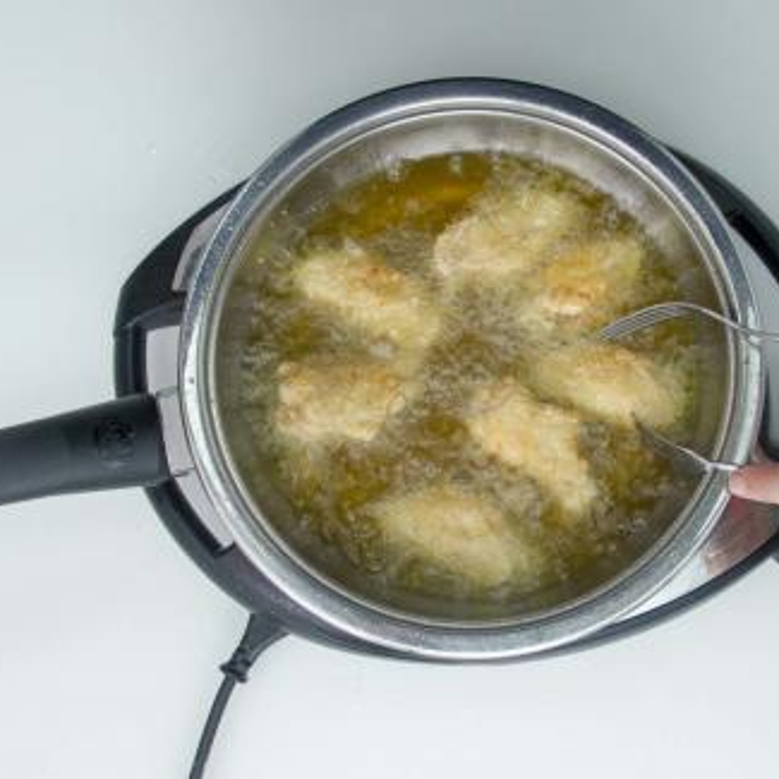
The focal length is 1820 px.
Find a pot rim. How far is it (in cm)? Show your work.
Pixel: (233, 487)
Endpoints: (401, 650), (521, 85)
Apparent size = √((521 − 401)² + (650 − 85)²) = 578 px
Physical size ≈ 25.0 cm
Distance = focal length × physical size ÷ apparent size = 1820 × 25.0 ÷ 578 = 78.7 cm
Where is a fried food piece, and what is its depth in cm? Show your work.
Pixel: (456, 535)
Endpoints: (372, 504), (540, 566)
Apparent size = √((540 − 372)² + (566 − 504)²) = 179 px
Physical size ≈ 8.1 cm
Distance = focal length × physical size ÷ apparent size = 1820 × 8.1 ÷ 179 = 82.4 cm
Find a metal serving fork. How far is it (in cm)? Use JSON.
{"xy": [686, 310], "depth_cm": 82.2}
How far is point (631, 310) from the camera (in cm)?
84.5
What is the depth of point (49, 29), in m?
0.96
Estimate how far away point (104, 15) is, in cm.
95.6
